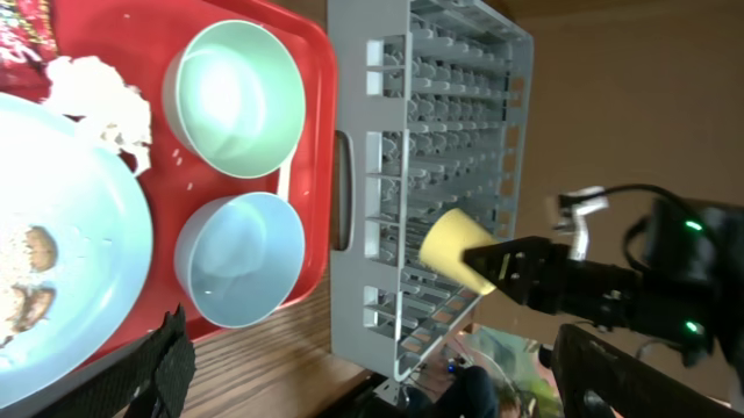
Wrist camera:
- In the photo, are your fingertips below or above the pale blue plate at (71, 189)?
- below
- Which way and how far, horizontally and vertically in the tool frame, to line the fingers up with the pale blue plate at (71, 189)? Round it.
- 19 cm left, 2 cm down
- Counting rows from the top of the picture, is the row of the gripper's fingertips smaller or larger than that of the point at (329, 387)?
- smaller
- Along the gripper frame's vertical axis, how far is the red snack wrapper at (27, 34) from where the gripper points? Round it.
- 7 cm up
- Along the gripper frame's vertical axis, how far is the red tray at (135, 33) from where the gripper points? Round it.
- 7 cm up
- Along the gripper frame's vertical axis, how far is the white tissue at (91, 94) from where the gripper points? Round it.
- 4 cm up
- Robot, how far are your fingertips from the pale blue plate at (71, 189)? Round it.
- 25 cm
